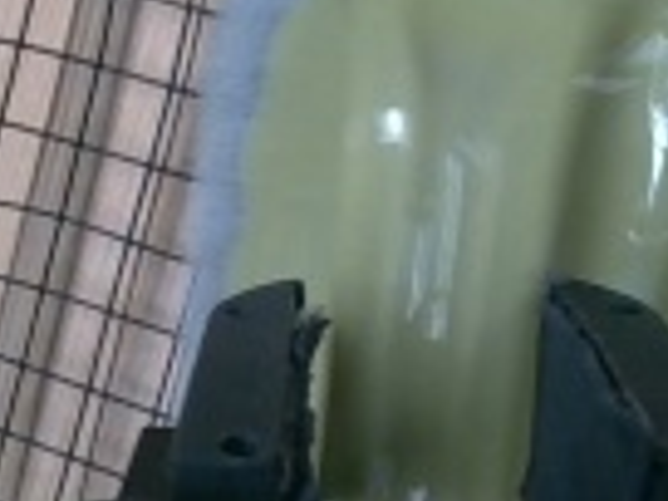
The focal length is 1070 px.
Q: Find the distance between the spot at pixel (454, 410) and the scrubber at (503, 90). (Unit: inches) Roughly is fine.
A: Approx. 1 inch.
